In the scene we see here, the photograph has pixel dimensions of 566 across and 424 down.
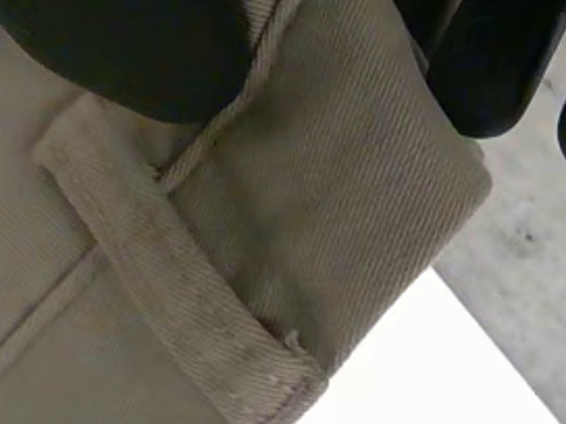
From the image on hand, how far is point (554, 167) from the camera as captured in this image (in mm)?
602

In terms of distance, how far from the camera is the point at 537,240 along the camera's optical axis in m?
0.62

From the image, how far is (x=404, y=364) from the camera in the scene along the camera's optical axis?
1.739 ft

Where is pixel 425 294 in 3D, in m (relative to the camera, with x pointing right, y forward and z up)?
(0.109, 0.620, -0.062)

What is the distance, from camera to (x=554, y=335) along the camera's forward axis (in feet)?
2.04

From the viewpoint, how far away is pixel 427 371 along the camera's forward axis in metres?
0.55

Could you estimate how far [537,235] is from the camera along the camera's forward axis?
2.022ft

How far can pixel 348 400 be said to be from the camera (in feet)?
1.52

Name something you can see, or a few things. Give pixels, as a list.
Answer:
- shorts (17,329)

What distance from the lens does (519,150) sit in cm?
61.4
